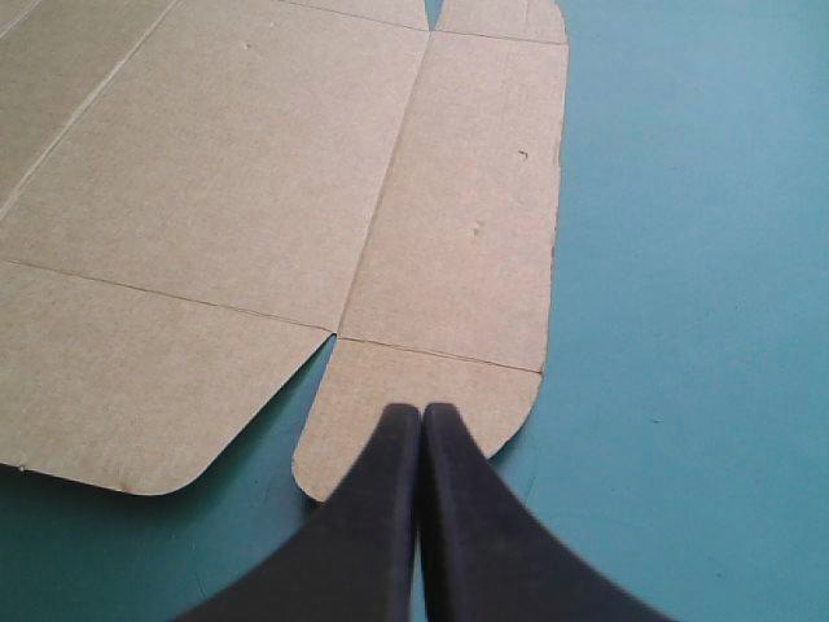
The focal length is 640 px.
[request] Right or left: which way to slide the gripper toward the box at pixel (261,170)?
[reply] left
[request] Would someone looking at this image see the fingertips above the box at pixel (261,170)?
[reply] no
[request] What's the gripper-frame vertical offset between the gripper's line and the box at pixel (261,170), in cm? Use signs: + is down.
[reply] -0.4
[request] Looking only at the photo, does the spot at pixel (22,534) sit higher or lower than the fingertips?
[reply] lower
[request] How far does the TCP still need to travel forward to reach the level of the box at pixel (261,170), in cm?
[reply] 25.7
